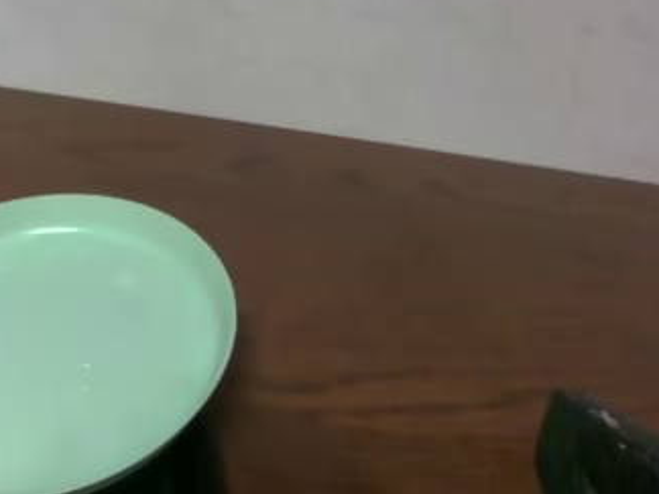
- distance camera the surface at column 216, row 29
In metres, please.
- roughly 0.548 m
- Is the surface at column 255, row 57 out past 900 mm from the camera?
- no
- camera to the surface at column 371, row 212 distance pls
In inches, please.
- roughly 19.8 in
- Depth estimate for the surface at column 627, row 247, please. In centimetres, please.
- roughly 53.9 cm
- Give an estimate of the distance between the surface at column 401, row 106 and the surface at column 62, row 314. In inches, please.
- roughly 15.0 in
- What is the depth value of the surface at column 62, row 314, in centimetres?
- roughly 31.2 cm
